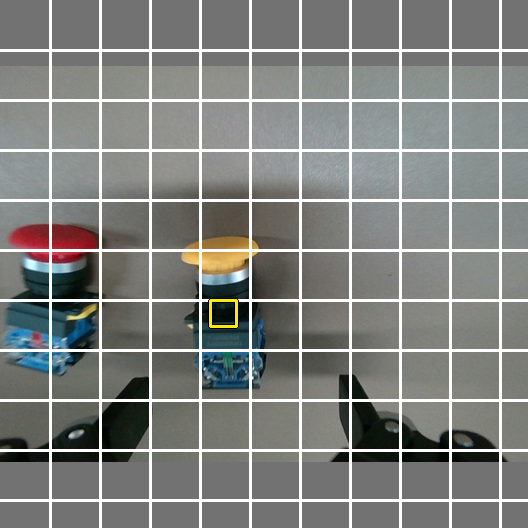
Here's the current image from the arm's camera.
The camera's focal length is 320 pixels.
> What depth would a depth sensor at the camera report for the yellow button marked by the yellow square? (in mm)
169
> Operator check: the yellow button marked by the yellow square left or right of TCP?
left
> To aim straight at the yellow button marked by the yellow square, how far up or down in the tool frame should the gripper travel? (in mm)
33 up
